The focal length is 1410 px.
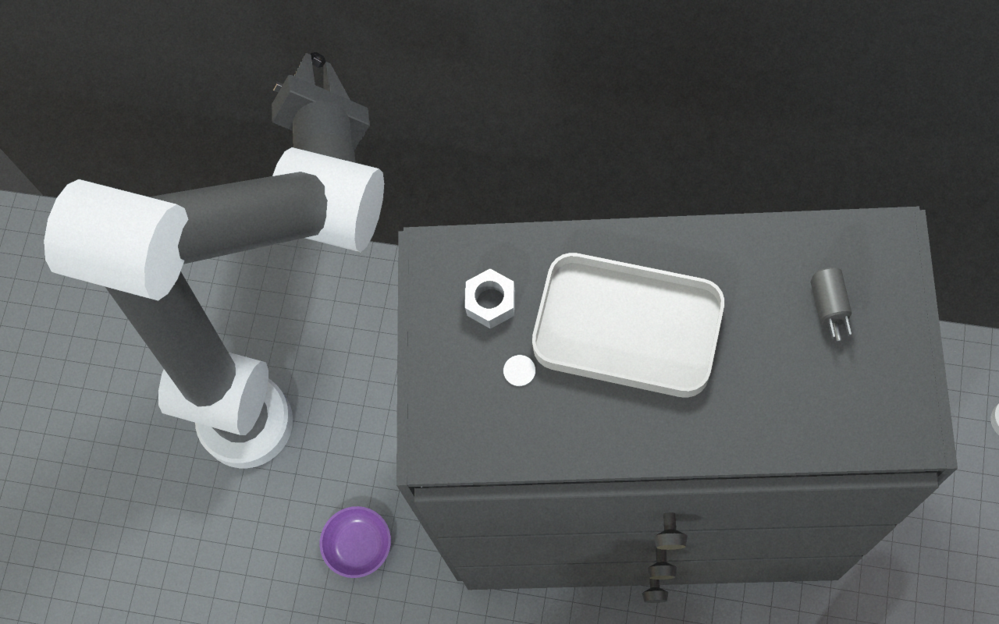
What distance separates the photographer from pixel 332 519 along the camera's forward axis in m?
1.60

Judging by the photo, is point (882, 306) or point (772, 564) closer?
point (882, 306)

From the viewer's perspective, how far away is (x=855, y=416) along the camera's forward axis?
1.10 m

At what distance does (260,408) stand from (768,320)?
0.64 metres

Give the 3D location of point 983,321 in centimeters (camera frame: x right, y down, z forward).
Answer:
(78.3, 1.6, 228.1)

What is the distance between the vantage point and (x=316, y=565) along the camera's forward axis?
1.60 metres

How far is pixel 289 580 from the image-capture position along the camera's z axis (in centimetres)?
159.7

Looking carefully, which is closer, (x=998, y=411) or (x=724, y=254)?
(x=724, y=254)

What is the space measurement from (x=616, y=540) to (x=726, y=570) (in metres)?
0.23

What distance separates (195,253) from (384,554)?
50.1cm

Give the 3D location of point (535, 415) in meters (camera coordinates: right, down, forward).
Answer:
(0.028, 0.082, 1.116)

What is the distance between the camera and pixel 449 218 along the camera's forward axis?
2.26 m

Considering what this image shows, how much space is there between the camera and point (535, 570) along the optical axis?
56.95 inches

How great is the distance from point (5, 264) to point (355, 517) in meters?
0.56

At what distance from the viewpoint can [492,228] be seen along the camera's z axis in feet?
3.84

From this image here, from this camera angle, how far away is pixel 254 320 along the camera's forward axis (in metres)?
1.70

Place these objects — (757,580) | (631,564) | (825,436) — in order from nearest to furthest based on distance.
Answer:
(825,436), (631,564), (757,580)

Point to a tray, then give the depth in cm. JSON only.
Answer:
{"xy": [628, 324], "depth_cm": 113.2}

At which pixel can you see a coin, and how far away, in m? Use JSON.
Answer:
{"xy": [519, 370], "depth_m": 1.127}
